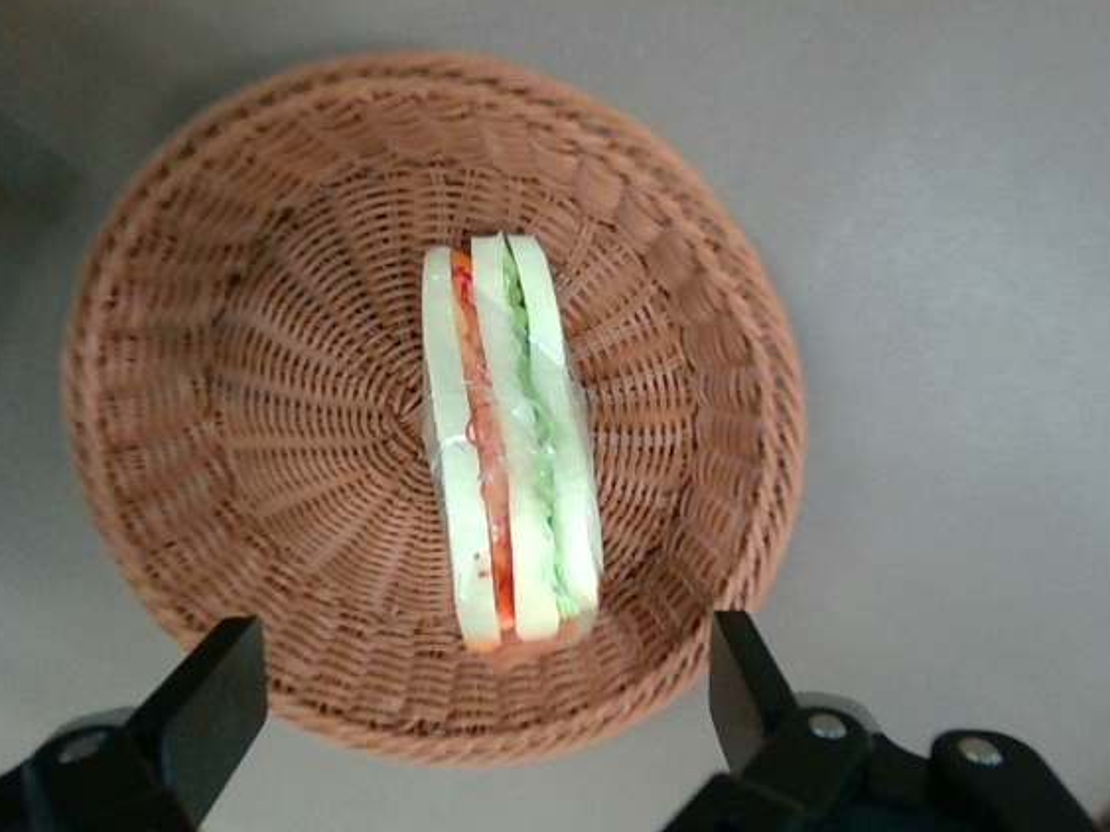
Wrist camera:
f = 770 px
Should a person facing the camera turn right to look at the basket at (243,397)? -> yes
Which side of the frame should the arm head for if it wants to avoid the basket at (243,397): left or right? -> right
